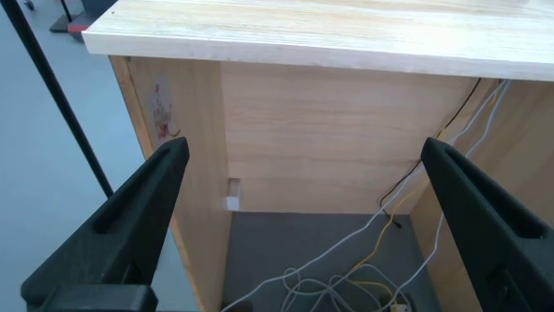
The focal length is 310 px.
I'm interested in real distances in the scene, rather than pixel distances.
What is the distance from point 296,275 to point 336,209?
1.014 feet

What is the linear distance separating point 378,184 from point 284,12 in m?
0.932

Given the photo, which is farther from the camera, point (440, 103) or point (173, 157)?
point (440, 103)

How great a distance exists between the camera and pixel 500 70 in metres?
0.266

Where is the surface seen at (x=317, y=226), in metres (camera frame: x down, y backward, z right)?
(0.277, -1.195, 0.159)

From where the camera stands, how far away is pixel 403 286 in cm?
106.7

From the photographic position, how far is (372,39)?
271 millimetres

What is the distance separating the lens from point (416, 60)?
0.852 feet

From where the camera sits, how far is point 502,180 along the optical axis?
790mm

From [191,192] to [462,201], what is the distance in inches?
19.91

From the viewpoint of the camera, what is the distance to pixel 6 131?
5.139ft

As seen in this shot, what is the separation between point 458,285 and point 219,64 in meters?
0.975

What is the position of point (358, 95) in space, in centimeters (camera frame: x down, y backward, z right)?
(-16.8, -85.2, 22.8)

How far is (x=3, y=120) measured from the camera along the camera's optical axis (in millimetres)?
1622

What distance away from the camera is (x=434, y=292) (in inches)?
41.71

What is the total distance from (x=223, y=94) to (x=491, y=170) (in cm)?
76.5

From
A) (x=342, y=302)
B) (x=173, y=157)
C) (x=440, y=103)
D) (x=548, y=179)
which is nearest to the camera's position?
(x=173, y=157)

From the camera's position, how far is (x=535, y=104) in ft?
2.310

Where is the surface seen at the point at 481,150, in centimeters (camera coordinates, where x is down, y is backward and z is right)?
(-1.6, -86.3, 58.6)

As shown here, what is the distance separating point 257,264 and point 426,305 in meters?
0.598

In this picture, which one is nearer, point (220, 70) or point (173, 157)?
point (173, 157)

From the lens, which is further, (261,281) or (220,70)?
(261,281)

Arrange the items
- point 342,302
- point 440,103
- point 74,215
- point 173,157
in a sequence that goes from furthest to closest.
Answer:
point 74,215, point 342,302, point 440,103, point 173,157
